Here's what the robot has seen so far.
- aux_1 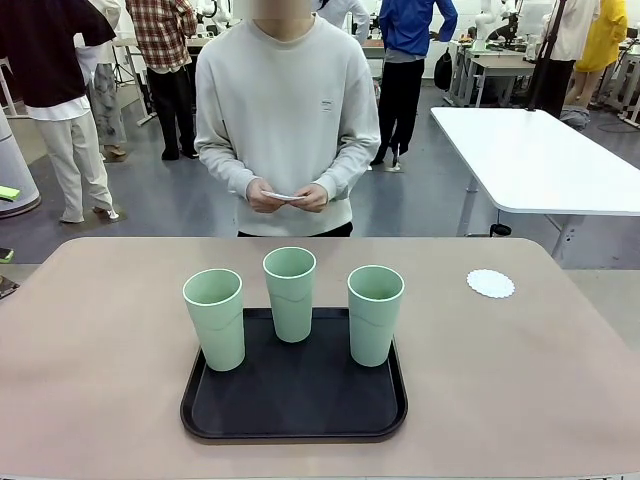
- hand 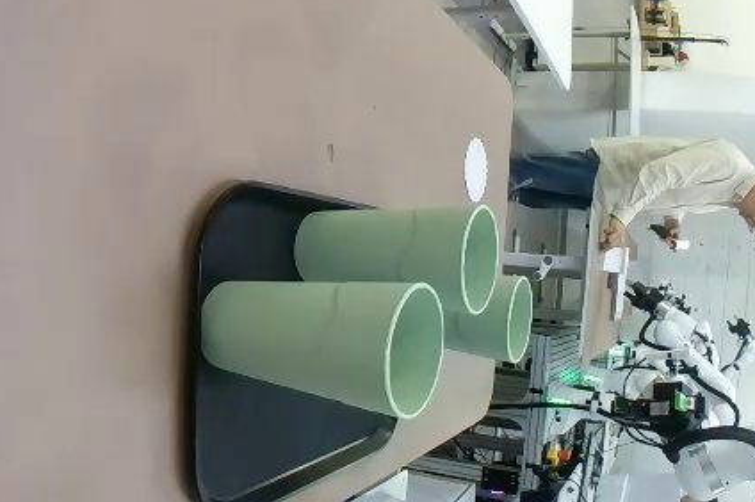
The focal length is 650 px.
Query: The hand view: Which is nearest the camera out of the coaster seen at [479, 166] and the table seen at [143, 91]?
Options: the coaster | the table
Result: the table
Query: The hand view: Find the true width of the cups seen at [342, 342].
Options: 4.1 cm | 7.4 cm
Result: 7.4 cm
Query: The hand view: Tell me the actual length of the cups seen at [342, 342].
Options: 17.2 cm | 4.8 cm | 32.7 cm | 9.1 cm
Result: 17.2 cm
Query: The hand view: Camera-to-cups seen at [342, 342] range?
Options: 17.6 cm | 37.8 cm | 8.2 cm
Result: 37.8 cm
